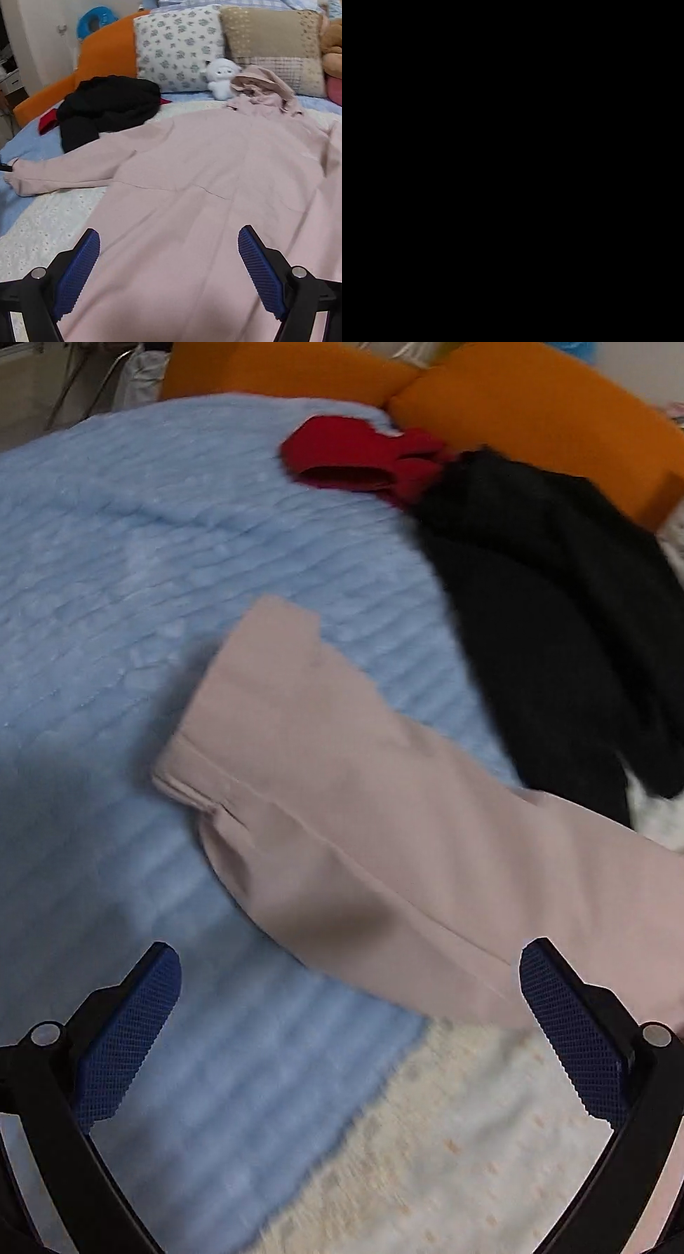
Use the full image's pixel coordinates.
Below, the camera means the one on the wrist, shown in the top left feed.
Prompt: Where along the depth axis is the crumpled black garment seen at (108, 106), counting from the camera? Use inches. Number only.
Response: 24.0

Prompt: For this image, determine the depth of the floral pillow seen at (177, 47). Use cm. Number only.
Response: 69.6

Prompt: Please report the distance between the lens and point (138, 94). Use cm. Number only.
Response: 63.3

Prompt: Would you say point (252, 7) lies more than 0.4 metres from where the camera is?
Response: yes

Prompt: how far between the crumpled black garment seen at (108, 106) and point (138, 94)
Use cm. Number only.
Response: 10.0

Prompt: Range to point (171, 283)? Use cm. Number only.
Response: 24.1

